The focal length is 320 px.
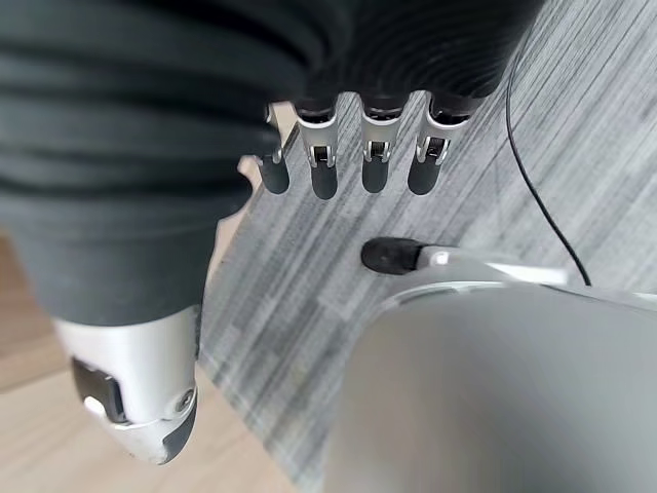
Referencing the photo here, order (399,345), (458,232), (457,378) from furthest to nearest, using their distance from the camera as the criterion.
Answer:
(458,232)
(399,345)
(457,378)

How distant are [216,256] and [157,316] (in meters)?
0.606

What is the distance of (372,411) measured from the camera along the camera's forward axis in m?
0.143

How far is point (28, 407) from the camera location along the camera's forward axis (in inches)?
14.16

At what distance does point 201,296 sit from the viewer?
74mm

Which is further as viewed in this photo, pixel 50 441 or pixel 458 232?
pixel 458 232

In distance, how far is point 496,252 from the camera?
1.846ft

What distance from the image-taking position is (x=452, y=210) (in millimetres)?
570

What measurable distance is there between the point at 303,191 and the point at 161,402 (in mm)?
566

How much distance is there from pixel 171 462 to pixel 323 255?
403 millimetres

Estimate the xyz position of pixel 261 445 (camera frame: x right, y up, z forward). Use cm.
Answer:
(-10.1, -34.9, 60.7)

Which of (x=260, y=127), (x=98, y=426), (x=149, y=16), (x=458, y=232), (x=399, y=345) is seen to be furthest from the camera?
(x=458, y=232)

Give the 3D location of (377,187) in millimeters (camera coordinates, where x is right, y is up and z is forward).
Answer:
(38, 44, 195)

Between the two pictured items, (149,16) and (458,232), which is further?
(458,232)

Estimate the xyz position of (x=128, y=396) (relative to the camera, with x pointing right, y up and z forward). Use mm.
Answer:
(-41, -30, 70)

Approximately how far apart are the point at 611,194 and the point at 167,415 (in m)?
0.698

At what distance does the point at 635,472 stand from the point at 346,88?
0.419 feet

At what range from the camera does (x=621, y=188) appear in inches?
20.42

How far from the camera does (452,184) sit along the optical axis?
0.566m

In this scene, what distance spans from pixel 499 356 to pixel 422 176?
3.60 inches

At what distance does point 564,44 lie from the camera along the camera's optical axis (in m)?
0.516

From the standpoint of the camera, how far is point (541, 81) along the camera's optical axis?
52.8 cm
